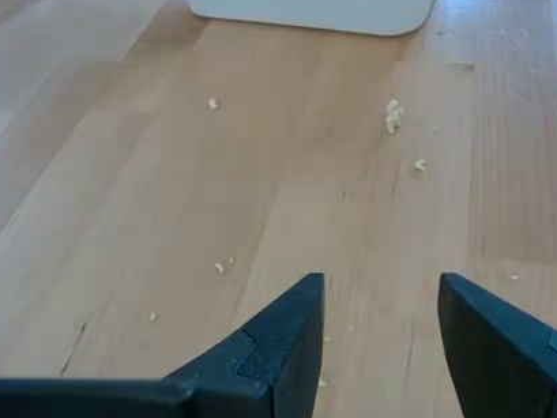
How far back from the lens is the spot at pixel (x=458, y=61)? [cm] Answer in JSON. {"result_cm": 25}
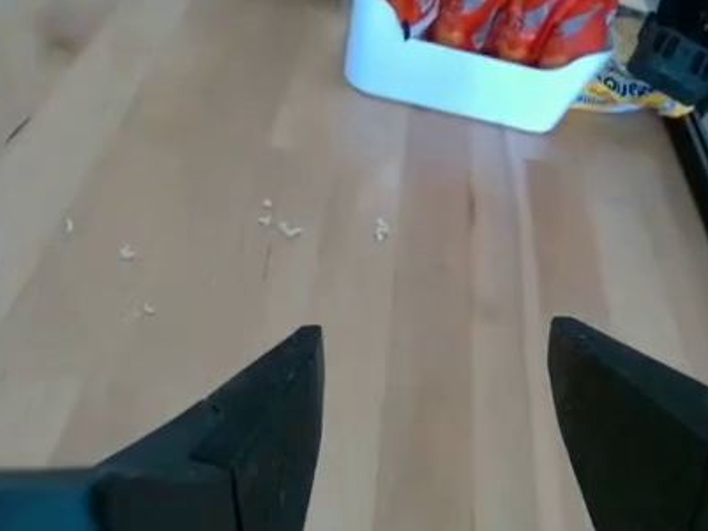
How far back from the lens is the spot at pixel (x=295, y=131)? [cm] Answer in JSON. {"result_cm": 40}
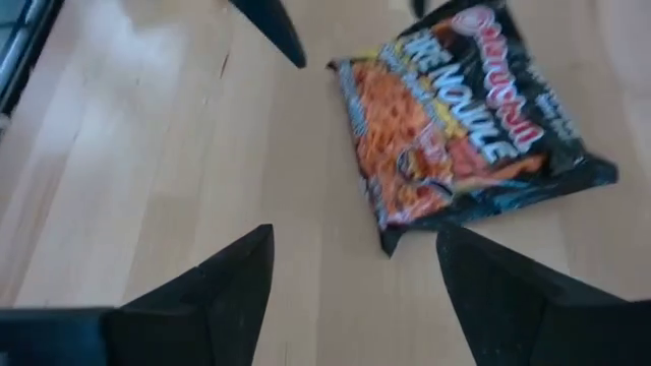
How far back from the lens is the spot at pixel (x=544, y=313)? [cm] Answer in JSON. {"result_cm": 6}
